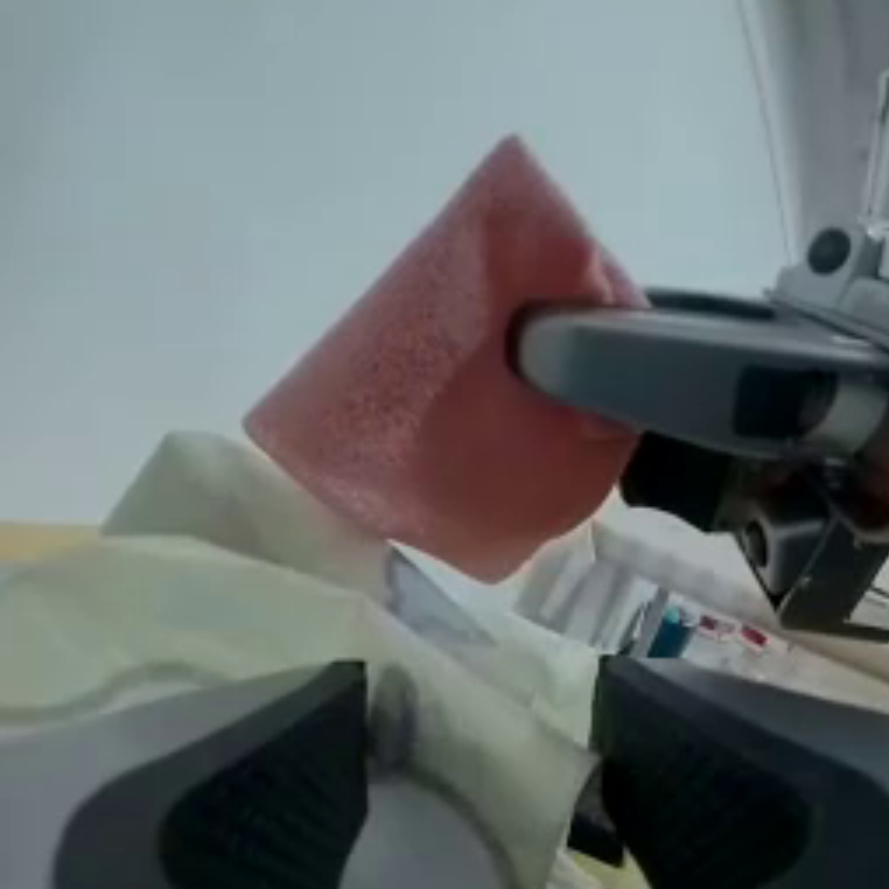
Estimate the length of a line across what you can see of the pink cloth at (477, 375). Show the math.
True span ≈ 9.4 cm
Endpoints: (376, 281), (607, 495)
Span in pixels = √((607 − 376)² + (495 − 281)²) = 315 px
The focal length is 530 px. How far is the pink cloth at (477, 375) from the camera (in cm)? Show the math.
Distance = focal length × true span ÷ span in pixels = 530 × 9.4 ÷ 315 = 15.8 cm
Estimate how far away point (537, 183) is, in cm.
12.6
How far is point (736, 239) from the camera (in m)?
1.551
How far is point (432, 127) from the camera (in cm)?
52.1
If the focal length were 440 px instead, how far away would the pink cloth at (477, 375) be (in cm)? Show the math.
Distance = focal length × true span ÷ span in pixels = 440 × 9.4 ÷ 315 = 13.1 cm
